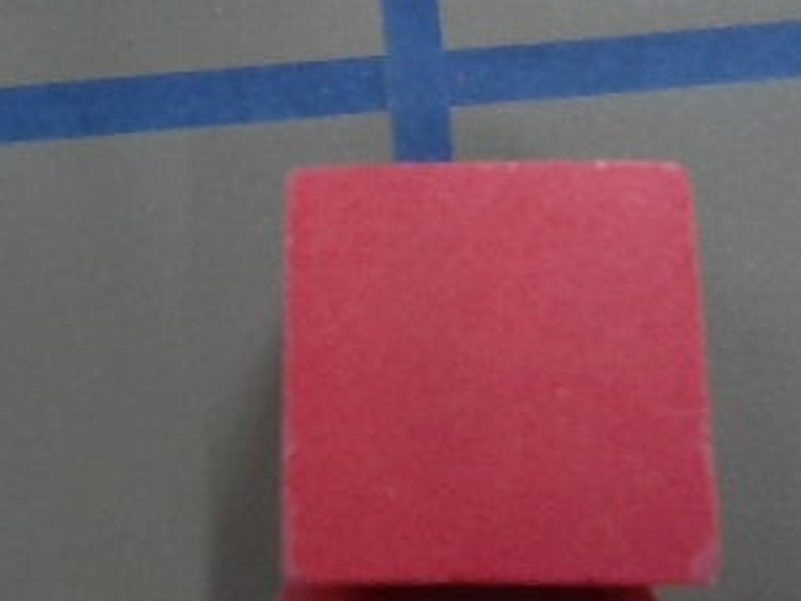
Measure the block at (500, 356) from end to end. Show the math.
True size ≈ 4.9 cm
Edges: (500, 163), (500, 581)
Apparent size = 581 − 163 = 418 px
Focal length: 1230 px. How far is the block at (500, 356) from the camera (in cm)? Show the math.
Distance = focal length × true size ÷ apparent size = 1230 × 4.9 ÷ 418 = 14.4 cm
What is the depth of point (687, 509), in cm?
14.0
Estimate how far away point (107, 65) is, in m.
0.211
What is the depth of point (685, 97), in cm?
20.4
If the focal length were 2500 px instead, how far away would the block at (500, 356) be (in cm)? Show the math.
Distance = focal length × true size ÷ apparent size = 2500 × 4.9 ÷ 418 = 29.3 cm
